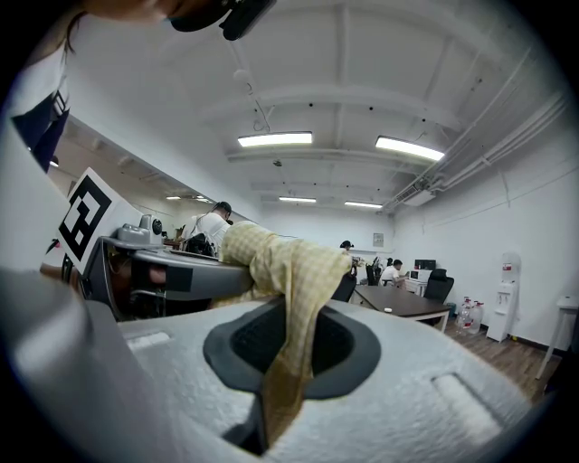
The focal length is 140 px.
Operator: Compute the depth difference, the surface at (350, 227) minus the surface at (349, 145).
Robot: ~274cm
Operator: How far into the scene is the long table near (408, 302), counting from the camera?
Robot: ~116cm
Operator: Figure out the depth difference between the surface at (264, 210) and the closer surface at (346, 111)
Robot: ~427cm
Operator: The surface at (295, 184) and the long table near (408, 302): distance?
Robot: ~477cm
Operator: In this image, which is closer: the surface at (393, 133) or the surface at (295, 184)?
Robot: the surface at (393, 133)
